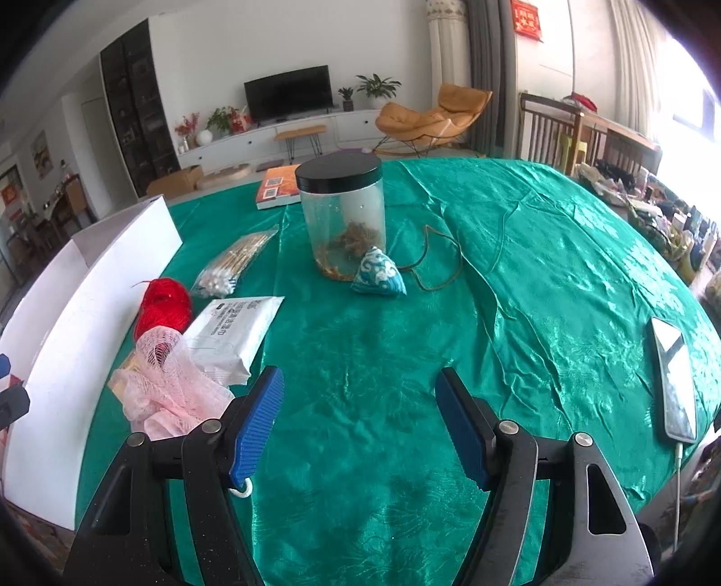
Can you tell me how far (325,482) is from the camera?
0.15 meters

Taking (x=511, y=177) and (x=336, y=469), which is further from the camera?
(x=511, y=177)

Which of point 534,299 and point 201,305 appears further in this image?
point 201,305

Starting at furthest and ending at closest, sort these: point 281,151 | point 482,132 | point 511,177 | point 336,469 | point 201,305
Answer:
point 281,151
point 482,132
point 511,177
point 201,305
point 336,469

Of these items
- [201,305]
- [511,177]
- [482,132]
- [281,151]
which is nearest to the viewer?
[201,305]

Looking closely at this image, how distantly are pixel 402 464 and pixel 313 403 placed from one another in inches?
3.13

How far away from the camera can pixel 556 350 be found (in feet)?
0.65

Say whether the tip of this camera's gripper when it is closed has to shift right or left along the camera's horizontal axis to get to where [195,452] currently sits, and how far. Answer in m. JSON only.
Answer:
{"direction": "left", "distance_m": 0.046}

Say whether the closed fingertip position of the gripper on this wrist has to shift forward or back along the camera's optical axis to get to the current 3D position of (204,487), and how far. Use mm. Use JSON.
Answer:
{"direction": "back", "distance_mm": 81}

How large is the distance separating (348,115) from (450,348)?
2.74 meters

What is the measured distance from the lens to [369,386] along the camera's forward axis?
202mm

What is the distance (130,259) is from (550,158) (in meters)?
2.46

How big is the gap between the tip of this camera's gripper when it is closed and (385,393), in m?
0.08

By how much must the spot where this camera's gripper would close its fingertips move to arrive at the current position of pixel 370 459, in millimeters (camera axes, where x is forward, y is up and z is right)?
(33, -70, 8)

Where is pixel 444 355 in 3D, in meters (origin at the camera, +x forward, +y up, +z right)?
(0.213, -0.046, 0.071)

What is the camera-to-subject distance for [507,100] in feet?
5.43

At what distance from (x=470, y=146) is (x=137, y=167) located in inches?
146.05

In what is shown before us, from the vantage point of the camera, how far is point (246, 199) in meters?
0.50

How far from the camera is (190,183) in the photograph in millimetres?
2220

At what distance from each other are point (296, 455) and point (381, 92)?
2.96 m

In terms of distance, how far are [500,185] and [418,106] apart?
259.1 centimetres

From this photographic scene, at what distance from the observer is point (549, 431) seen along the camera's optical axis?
5.94 inches

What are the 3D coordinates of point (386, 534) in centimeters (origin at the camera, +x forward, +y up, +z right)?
(12.3, -14.3, 1.8)

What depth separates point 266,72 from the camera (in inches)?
76.75

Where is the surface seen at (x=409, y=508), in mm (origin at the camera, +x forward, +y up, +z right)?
(134, -130, 33)

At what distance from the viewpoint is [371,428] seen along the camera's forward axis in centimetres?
17.7

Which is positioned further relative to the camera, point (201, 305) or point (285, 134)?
point (285, 134)
